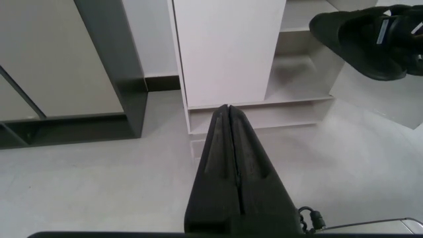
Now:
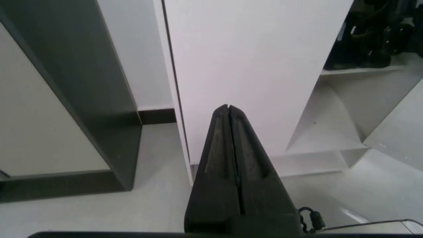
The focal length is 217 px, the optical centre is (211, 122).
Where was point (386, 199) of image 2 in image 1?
[351, 144]
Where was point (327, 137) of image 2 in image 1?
[300, 90]
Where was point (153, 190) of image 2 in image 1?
[157, 138]
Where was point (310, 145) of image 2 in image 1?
[286, 96]
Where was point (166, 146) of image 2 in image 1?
[169, 107]
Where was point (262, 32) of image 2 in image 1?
out of view
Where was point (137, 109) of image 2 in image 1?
[144, 76]
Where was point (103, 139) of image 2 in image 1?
[120, 85]
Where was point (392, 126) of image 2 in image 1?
[347, 75]
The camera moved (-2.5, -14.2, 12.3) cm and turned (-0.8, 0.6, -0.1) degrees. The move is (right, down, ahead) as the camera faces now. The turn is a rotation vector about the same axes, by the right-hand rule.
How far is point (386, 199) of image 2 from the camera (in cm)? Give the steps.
In image 1: (351, 144)
Lens distortion: small
Corrected for the turn = (351, 144) rotated by (0.8, -0.6, 0.1) degrees = (348, 141)
Shift in y = 141 - 199 = -58 px
Pixels from centre = 141 - 122 = 19 px
Depth = (focal length * move down - pixels from centre * move ahead) / shift = (217 * (-14.2) - 19 * 12.3) / (-58) = (-3081.4 - 233.7) / (-58) = -3315.1 / (-58) = 57.2 cm
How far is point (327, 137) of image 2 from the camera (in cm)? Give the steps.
In image 1: (300, 90)
Lens distortion: small
Corrected for the turn = (300, 90) rotated by (0.8, -0.6, 0.1) degrees = (298, 87)
Shift in y = 87 - 137 = -50 px
Pixels from centre = 87 - 122 = -35 px
Depth = (focal length * move down - pixels from centre * move ahead) / shift = (217 * (-14.2) - (-35) * 12.3) / (-50) = (-3081.4 - (-430.5)) / (-50) = -2650.9 / (-50) = 53.0 cm
